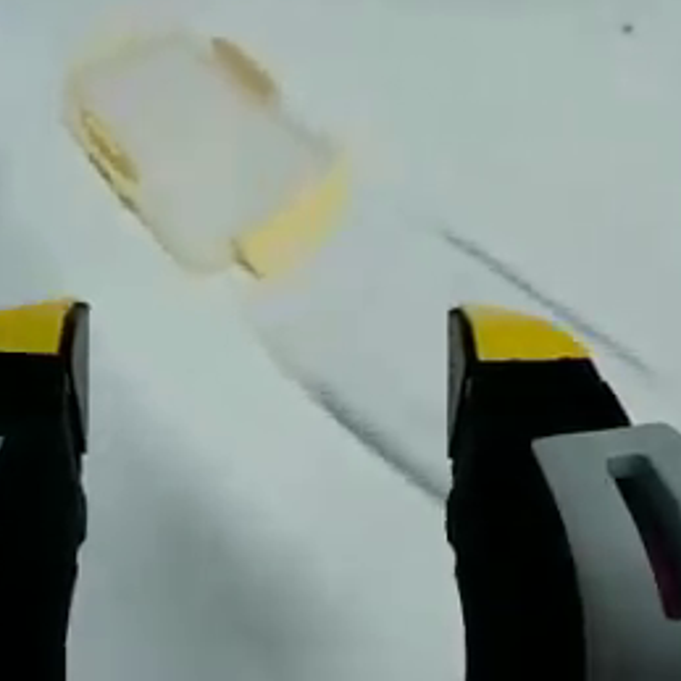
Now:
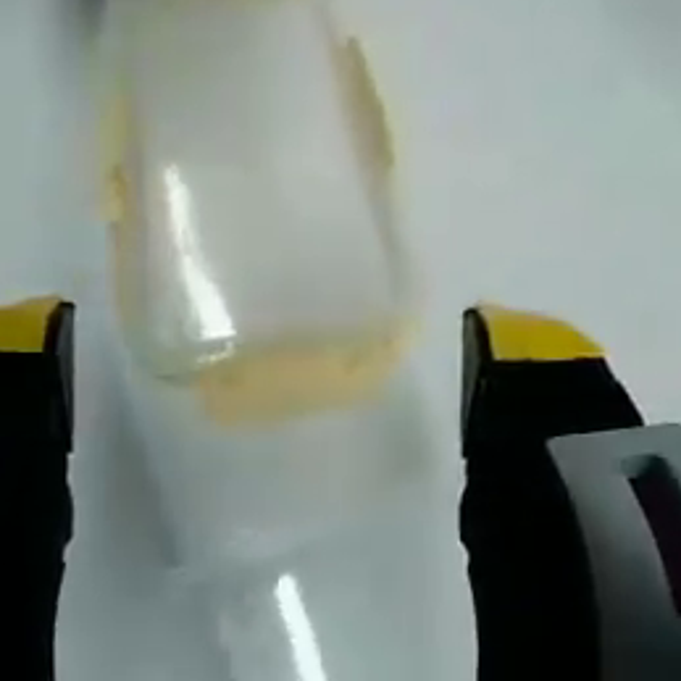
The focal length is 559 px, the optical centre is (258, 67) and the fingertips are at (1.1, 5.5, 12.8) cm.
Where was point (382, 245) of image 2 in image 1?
[301, 143]
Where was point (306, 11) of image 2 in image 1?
[177, 49]
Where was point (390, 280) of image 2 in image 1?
[316, 159]
